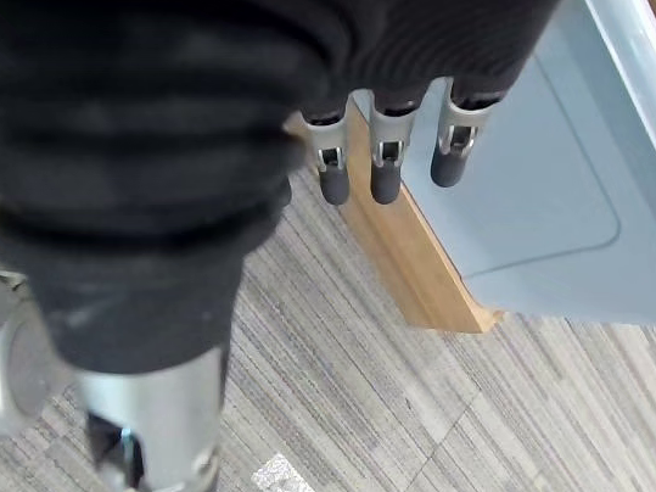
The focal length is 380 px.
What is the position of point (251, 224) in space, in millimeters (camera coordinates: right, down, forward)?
(-16, -5, 83)

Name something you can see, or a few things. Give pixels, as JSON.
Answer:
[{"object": "box", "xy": [531, 205]}, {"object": "wooden board", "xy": [410, 255]}]

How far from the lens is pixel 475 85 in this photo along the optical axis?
119 millimetres

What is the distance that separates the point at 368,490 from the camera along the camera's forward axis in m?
0.733

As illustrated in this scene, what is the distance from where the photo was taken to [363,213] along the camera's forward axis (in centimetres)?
73.1

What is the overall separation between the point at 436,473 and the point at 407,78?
0.901 meters

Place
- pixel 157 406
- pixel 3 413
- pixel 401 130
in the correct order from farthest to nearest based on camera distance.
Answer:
pixel 3 413
pixel 401 130
pixel 157 406

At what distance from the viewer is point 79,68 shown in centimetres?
6.5

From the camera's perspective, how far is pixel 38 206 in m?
0.071

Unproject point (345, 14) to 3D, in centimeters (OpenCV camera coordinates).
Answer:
(0.3, -4.3, 7.6)

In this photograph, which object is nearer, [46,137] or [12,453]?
[46,137]

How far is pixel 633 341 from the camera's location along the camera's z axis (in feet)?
3.702

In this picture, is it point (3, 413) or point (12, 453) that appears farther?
point (12, 453)

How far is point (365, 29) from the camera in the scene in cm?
8.2

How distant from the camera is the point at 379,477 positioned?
746mm

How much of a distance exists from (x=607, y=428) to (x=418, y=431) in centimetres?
62.7

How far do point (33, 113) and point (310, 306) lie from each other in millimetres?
691

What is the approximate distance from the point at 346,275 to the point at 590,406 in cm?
79.7
